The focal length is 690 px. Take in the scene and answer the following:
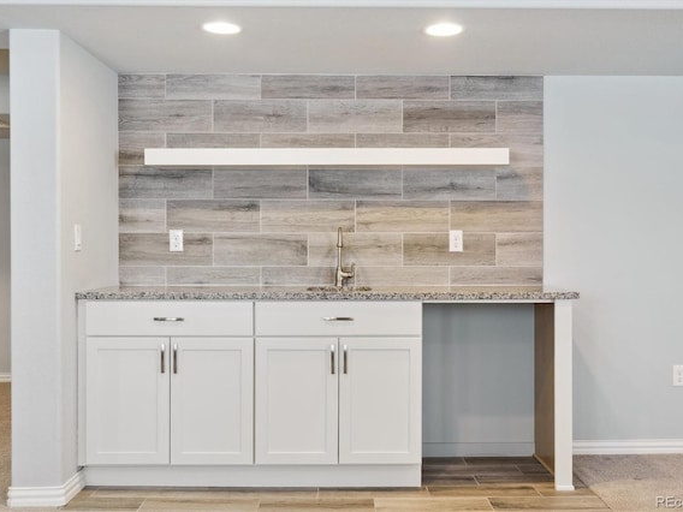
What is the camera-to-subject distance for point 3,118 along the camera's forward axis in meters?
4.41

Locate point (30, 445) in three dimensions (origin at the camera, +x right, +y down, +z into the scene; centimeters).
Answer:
(-132, 80, 296)

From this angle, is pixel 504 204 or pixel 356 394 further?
pixel 504 204

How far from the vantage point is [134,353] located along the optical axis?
3.13m

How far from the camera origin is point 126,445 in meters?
3.13

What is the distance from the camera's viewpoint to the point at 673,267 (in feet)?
12.3

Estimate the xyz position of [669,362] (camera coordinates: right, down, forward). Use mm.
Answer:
(1773, 576, 3737)

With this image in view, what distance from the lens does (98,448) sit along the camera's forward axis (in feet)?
10.2

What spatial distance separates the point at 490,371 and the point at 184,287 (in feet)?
5.55

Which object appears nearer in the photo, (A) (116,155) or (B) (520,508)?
(B) (520,508)

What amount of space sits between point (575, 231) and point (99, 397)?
2.53 metres

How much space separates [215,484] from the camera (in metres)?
3.19

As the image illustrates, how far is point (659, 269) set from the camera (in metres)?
3.73

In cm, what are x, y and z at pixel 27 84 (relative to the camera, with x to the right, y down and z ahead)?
(-133, -72, 295)

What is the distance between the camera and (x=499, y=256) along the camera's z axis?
3.71m

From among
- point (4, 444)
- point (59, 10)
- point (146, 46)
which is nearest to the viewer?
point (59, 10)

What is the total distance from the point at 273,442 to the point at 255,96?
1790 millimetres

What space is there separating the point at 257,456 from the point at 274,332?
1.85 feet

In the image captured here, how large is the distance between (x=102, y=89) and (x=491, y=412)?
2.61 m

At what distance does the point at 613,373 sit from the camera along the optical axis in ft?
12.2

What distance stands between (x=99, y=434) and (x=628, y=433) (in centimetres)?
271

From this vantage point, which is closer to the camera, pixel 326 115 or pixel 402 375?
pixel 402 375

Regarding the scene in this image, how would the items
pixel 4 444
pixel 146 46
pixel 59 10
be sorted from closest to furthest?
pixel 59 10, pixel 146 46, pixel 4 444
